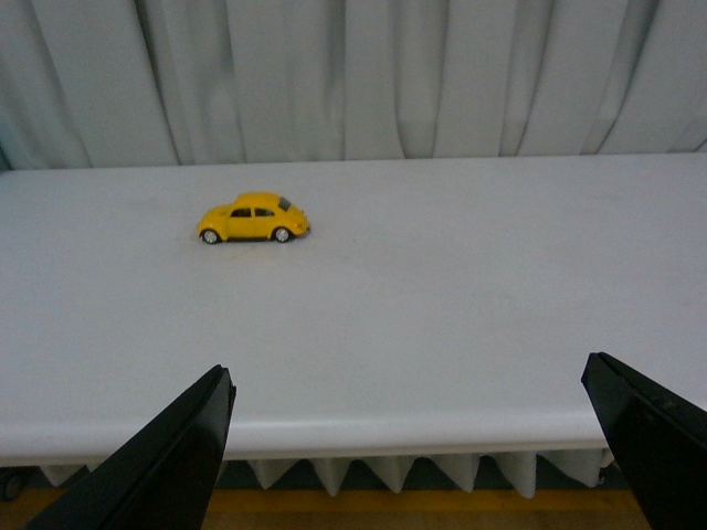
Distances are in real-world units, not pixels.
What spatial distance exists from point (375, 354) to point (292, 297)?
0.359 ft

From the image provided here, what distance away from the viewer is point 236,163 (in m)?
0.70

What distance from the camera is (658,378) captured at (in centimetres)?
32.2

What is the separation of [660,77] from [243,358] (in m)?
0.69

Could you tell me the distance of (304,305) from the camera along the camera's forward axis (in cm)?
40.6

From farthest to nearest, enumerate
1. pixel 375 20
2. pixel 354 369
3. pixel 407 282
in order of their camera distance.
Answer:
1. pixel 375 20
2. pixel 407 282
3. pixel 354 369

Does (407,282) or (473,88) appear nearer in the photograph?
(407,282)

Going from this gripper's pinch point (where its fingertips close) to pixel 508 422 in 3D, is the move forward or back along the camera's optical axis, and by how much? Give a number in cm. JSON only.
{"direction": "forward", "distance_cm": 19.6}

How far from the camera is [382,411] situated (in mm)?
303

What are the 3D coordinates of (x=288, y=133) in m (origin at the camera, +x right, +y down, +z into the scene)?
(-0.099, -0.208, 0.666)

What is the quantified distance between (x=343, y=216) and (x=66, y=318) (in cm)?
31.1

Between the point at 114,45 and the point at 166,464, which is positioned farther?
the point at 114,45

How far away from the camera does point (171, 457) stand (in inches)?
2.91

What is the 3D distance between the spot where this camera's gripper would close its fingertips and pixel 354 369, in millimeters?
242

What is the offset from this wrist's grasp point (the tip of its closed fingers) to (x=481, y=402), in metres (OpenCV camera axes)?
(0.081, 0.070, 0.206)

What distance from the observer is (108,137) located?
2.188 feet

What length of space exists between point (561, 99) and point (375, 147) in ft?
0.93

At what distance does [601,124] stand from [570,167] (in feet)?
0.27

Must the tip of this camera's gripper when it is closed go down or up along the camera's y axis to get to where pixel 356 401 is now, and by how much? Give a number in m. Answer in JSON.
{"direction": "down", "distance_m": 0.070}

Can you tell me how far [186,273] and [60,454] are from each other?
0.20 meters

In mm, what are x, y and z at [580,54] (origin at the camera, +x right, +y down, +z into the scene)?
(314, -299, 603)

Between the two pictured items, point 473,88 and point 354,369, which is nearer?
point 354,369

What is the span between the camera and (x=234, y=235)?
1.589ft

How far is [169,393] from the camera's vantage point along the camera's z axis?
32.1 cm

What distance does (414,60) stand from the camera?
61.1 centimetres

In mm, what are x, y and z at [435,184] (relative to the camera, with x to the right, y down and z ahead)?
(118, -123, 635)

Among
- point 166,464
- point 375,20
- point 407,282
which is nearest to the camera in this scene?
point 166,464
